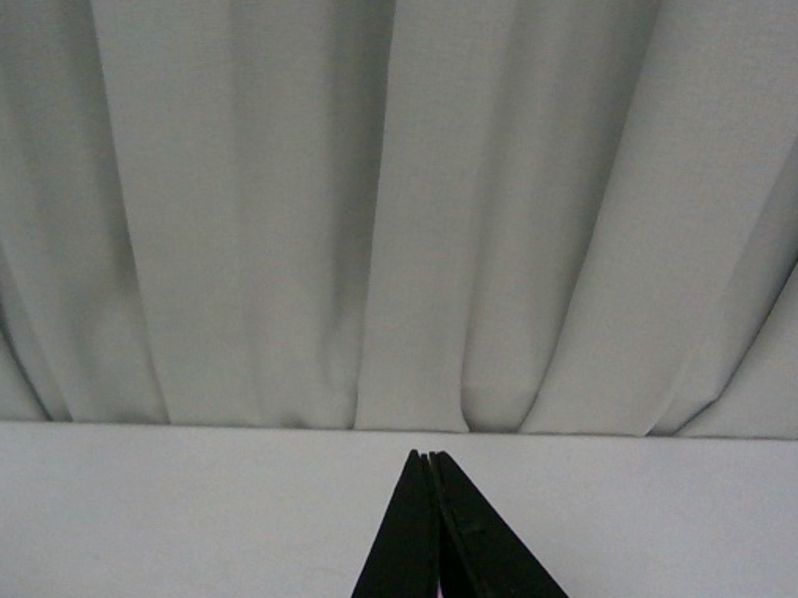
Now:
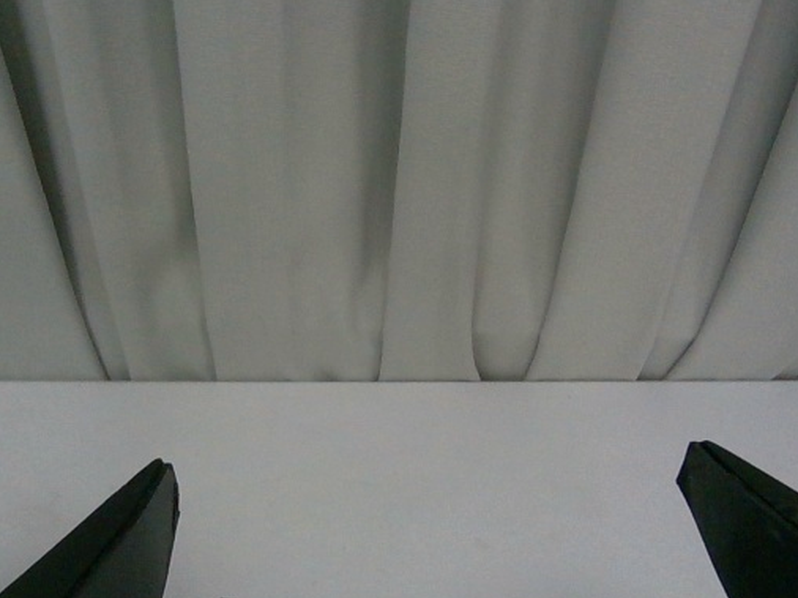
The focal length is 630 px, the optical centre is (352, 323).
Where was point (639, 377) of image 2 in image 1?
[649, 433]
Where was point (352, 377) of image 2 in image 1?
[323, 425]
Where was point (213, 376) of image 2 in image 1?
[166, 419]
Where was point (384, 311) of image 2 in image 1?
[359, 360]
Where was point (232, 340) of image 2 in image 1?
[185, 384]
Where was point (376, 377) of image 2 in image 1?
[350, 426]
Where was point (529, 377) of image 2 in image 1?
[523, 430]
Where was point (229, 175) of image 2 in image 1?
[172, 209]
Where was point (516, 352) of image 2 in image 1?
[511, 405]
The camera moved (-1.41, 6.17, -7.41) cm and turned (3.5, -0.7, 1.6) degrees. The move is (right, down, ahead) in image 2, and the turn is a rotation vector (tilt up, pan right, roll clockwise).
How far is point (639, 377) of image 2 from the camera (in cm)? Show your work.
Same point in image 1: (649, 433)
Lens distortion: small
Without the rotation = (649, 433) rotated by (-3.5, 0.7, -1.6) degrees = (666, 465)
Disparity in y = 465 − 377 = 88 px
Pixels from centre = 465 − 323 = 142 px
Depth = (focal length × move down − pixels from centre × move ahead) / disparity = (630 × 6.17 − 142 × (-7.41)) / 88 = (3887.1 − (-1052.22)) / 88 = 4939.32 / 88 = 56.1 cm
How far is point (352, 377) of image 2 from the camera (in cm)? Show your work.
Same point in image 1: (323, 425)
Lens distortion: small
Without the rotation = (323, 425) rotated by (-3.5, 0.7, -1.6) degrees = (334, 466)
Disparity in y = 466 − 377 = 89 px
Pixels from centre = 466 − 323 = 143 px
Depth = (focal length × move down − pixels from centre × move ahead) / disparity = (630 × 6.17 − 143 × (-7.41)) / 89 = (3887.1 − (-1059.63)) / 89 = 4946.73 / 89 = 55.6 cm
